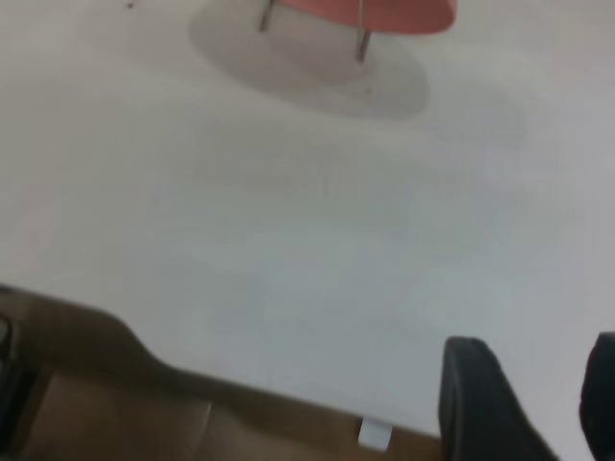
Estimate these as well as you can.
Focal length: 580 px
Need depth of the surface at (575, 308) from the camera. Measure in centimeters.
42.6 centimeters or so.
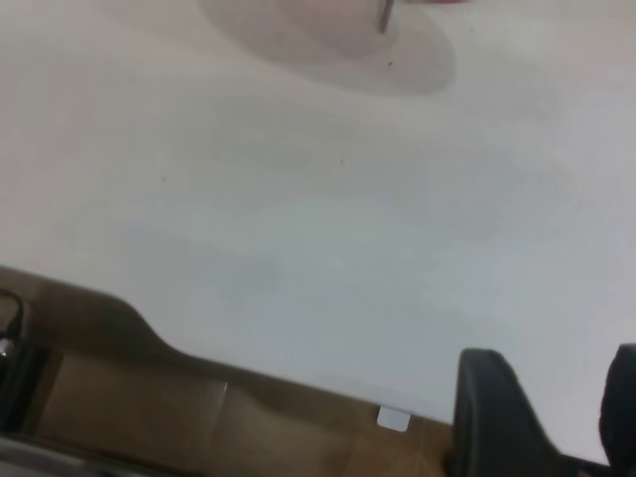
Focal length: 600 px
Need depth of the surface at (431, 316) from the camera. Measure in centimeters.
40.9 centimeters or so.
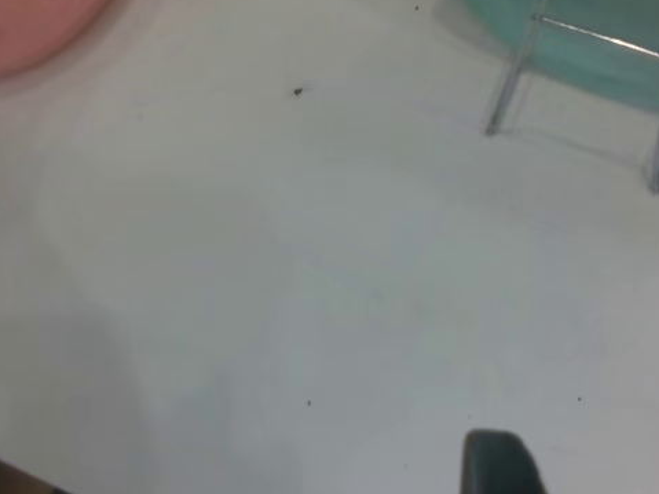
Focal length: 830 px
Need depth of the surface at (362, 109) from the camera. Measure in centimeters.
45.8 centimeters or so.
